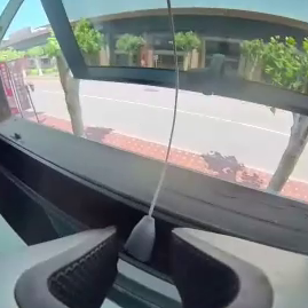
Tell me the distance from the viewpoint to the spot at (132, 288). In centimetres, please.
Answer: 71.3 centimetres, roughly.
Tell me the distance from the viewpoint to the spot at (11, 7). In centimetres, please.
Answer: 22.6 centimetres, roughly.
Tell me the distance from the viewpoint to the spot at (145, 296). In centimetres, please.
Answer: 68.5 centimetres, roughly.
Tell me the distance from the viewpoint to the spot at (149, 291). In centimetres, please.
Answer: 69.2 centimetres, roughly.
